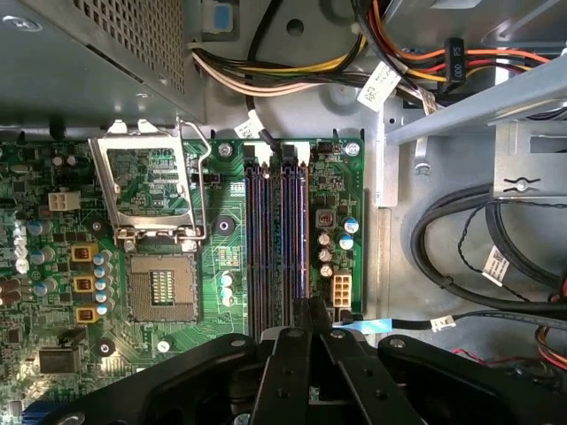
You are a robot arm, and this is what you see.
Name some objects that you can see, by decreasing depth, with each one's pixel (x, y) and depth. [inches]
- black cable: [420, 257]; 8.4 in
- green motherboard: [81, 313]; 8.0 in
- metal CPU socket bracket: [128, 230]; 7.8 in
- black cable: [252, 51]; 7.8 in
- yellow cable: [328, 65]; 7.6 in
- black cable: [537, 320]; 7.4 in
- black cable: [497, 230]; 7.4 in
- black cable: [353, 52]; 7.2 in
- black cable: [511, 67]; 7.0 in
- metal bracket: [422, 166]; 7.0 in
- black cable: [433, 62]; 6.8 in
- metal bracket: [530, 162]; 6.2 in
- black cable: [361, 13]; 5.8 in

